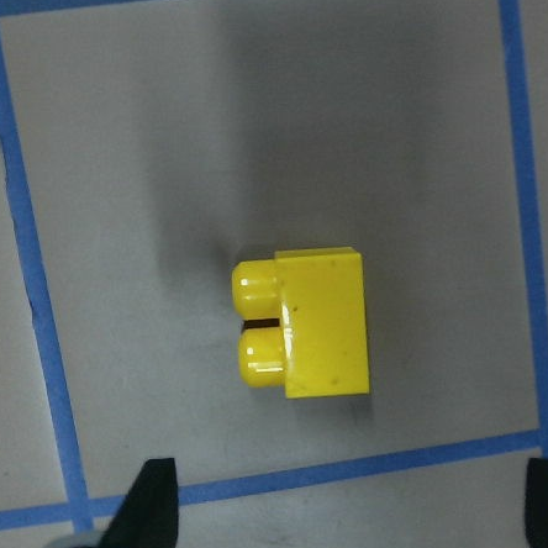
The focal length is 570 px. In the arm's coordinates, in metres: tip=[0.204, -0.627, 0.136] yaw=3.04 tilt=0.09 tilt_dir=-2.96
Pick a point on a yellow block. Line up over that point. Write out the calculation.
Yellow block: pixel (314, 353)
Where the gripper would land: (322, 376)
Offset right in the picture ≈ -0.003 m
Offset up in the picture ≈ 0.010 m
Picture right, in the arm's axes = (cos(yaw), sin(yaw)) = (cos(3.04), sin(3.04)) = (-0.995, 0.101)
Picture up, in the arm's axes = (-sin(yaw), cos(yaw)) = (-0.101, -0.995)
Move = offset right × picture right + offset up × picture up = -0.003 × (-0.995, 0.101) + 0.010 × (-0.101, -0.995) = (0.002, -0.010) m
Target = tip + move = (0.204, -0.627) + (0.002, -0.010) = (0.206, -0.637) m
Length of the move = √(0.002² + (-0.010)²) = 0.010 m
Lined up to begin with (within 0.02 m)? 0.010 < 0.02, so yes
